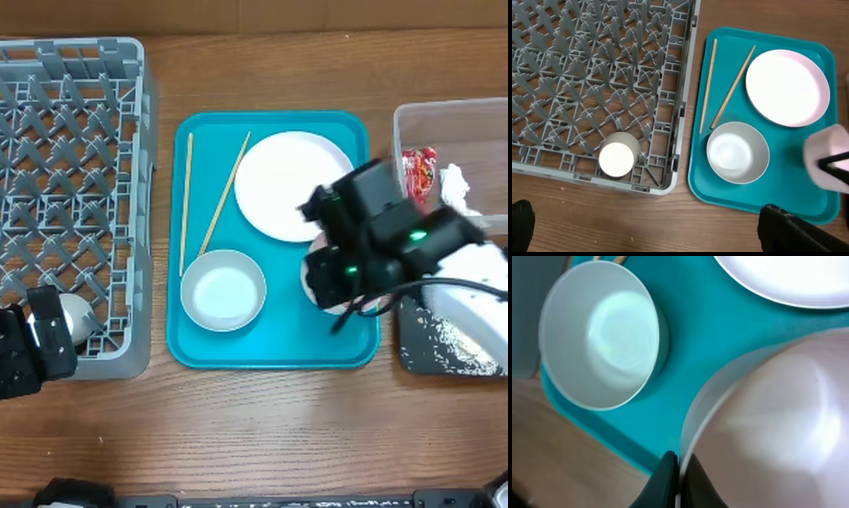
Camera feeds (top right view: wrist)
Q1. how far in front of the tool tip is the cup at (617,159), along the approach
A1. 10 in.

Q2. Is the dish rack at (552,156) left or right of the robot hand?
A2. Left.

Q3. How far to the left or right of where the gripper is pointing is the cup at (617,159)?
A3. Left: 2 in.

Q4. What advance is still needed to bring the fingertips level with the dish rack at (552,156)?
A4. 13 in.

